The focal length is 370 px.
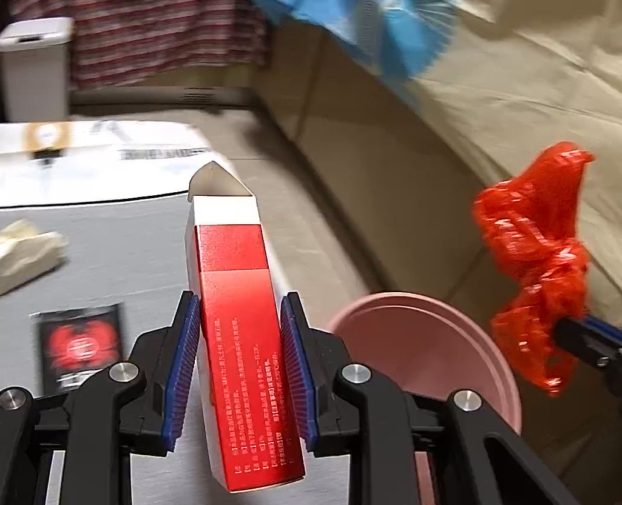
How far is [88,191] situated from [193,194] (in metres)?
0.274

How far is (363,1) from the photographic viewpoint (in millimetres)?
551

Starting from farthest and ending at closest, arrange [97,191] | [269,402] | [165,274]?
[97,191] → [165,274] → [269,402]

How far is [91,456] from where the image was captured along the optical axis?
50 millimetres

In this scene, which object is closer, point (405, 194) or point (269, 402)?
point (269, 402)

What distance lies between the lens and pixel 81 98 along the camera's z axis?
0.932m

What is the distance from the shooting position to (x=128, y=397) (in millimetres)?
69

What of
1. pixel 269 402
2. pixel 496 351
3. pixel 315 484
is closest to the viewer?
pixel 269 402

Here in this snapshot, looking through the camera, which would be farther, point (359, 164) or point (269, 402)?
point (359, 164)

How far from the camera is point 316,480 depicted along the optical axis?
21.4 cm

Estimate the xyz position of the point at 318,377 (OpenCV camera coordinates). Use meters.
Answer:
(0.002, 0.029, 0.083)

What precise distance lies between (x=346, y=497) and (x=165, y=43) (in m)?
1.152

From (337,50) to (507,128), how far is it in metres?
0.506

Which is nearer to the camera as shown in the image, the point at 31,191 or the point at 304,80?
the point at 31,191

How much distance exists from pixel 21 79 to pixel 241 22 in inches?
26.35

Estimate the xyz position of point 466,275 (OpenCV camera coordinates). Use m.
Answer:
(0.242, 0.040, 0.543)

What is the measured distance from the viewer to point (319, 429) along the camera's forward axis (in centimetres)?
7.1

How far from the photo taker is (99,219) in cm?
31.6

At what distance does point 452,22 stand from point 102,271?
0.512 meters

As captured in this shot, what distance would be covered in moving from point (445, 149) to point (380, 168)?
170 mm

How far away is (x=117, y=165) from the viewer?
1.209 ft

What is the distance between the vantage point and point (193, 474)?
0.649 feet

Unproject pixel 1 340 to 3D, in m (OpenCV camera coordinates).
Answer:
(-0.222, 0.075, 0.201)
